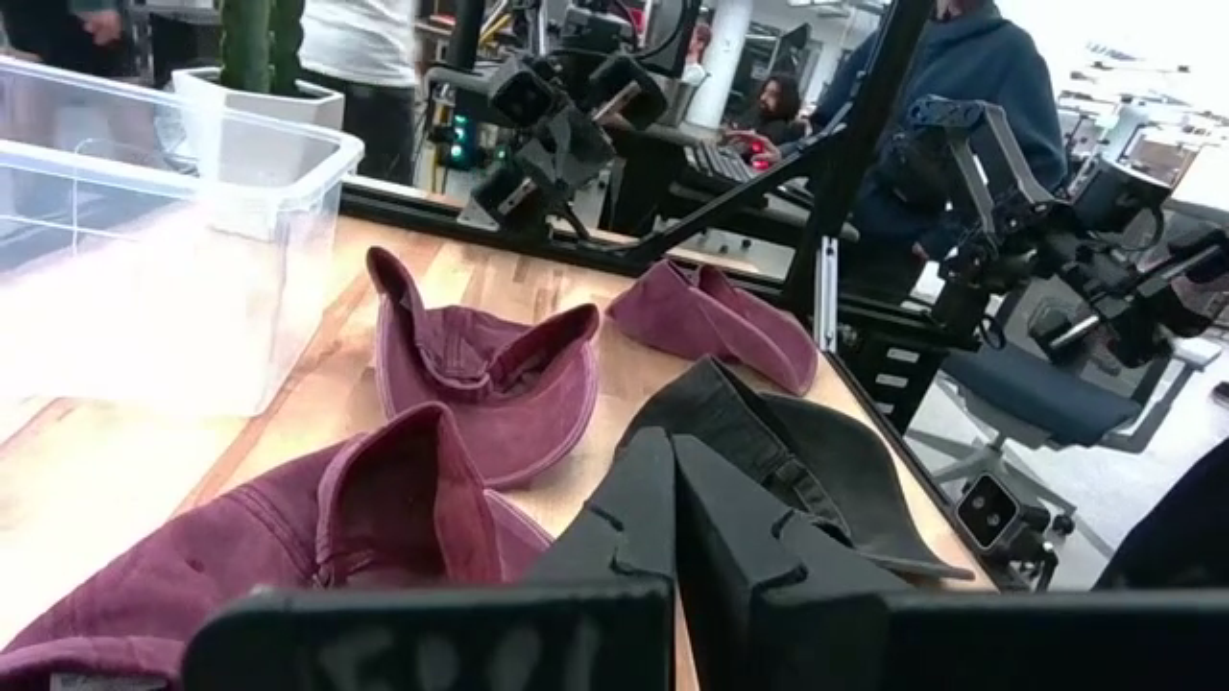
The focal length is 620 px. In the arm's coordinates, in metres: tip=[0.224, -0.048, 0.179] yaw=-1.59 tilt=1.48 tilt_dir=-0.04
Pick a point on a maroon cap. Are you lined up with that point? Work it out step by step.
Maroon cap: at (369, 517)
Where the gripper would land if lowered vertically: below the image
Error right in the image: about -0.087 m
Error up in the image: about 0.127 m
Image right, in the arm's axes = (cos(yaw), sin(yaw)) = (cos(-1.59), sin(-1.59)) = (-0.019, -1.000)
Image up, in the arm's axes = (-sin(yaw), cos(yaw)) = (1.000, -0.019)
Move = error right * image right + error up * image up = -0.087 * (-0.019, -1.000) + 0.127 * (1.000, -0.019) = (0.129, 0.085) m
New position = tip + move = (0.224, -0.048) + (0.129, 0.085) = (0.353, 0.037) m
Distance to move = sqrt(0.129^2 + 0.085^2) = 0.154 m
Lined up (within 0.02 m)? 0.154 >= 0.02, so no
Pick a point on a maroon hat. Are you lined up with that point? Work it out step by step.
Maroon hat: at (509, 373)
Where the gripper would land if lowered vertically: below the image
Error right in the image: about -0.052 m
Error up in the image: about 0.315 m
Image right, in the arm's axes = (cos(yaw), sin(yaw)) = (cos(-1.59), sin(-1.59)) = (-0.019, -1.000)
Image up, in the arm's axes = (-sin(yaw), cos(yaw)) = (1.000, -0.019)
Move = error right * image right + error up * image up = -0.052 * (-0.019, -1.000) + 0.315 * (1.000, -0.019) = (0.316, 0.046) m
New position = tip + move = (0.224, -0.048) + (0.316, 0.046) = (0.540, -0.002) m
Distance to move = sqrt(0.316^2 + 0.046^2) = 0.319 m
Lined up (within 0.02 m)? 0.319 >= 0.02, so no
